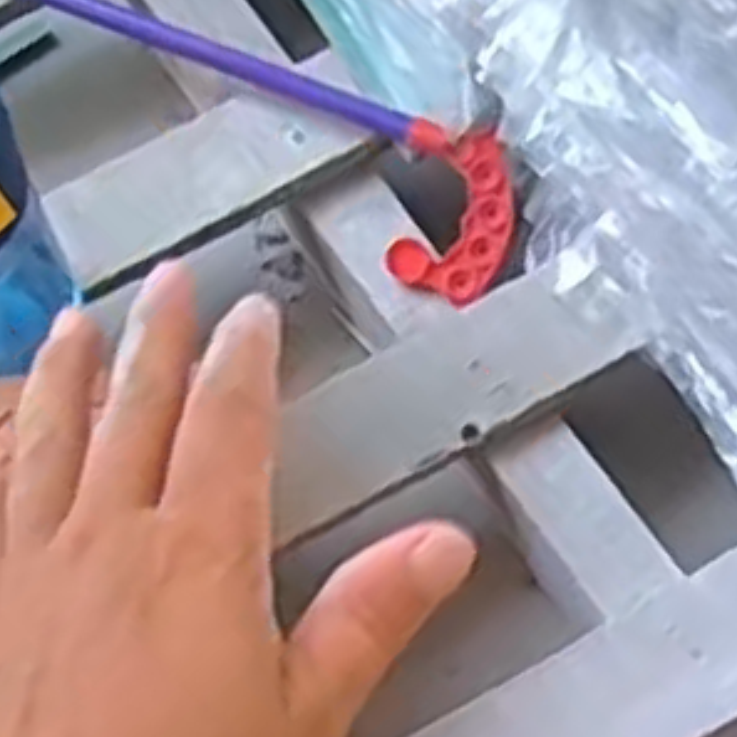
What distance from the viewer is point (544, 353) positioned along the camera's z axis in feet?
2.292

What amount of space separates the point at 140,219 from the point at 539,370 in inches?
8.22

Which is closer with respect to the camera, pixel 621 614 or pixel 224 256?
pixel 621 614

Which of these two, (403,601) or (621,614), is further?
(621,614)

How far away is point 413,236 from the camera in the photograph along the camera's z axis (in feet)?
2.430

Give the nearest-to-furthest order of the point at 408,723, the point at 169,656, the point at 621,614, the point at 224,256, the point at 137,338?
1. the point at 169,656
2. the point at 137,338
3. the point at 621,614
4. the point at 408,723
5. the point at 224,256

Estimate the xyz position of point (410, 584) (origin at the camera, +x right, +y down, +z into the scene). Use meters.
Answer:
(0.008, 0.041, 0.281)

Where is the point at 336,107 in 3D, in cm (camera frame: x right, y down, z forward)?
(-1.6, -12.7, 74.6)

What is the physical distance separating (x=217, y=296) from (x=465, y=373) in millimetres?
160

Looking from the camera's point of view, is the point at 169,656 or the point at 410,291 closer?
the point at 169,656

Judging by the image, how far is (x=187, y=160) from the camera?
75.4 centimetres

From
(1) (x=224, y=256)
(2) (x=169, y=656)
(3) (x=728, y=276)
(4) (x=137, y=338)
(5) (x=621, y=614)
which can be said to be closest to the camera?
(2) (x=169, y=656)

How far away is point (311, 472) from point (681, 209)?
0.215 meters

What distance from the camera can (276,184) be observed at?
2.464 ft

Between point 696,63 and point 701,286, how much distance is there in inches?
3.90

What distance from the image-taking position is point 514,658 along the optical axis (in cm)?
72.5

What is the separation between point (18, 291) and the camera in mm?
696

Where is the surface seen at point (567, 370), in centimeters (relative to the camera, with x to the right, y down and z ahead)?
(9.2, 0.1, 69.4)

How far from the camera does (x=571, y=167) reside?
595mm

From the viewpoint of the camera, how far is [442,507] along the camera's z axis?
0.732 metres

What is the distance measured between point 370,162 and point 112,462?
1.621 ft

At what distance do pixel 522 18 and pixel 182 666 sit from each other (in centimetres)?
36.8

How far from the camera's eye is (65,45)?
2.847 feet
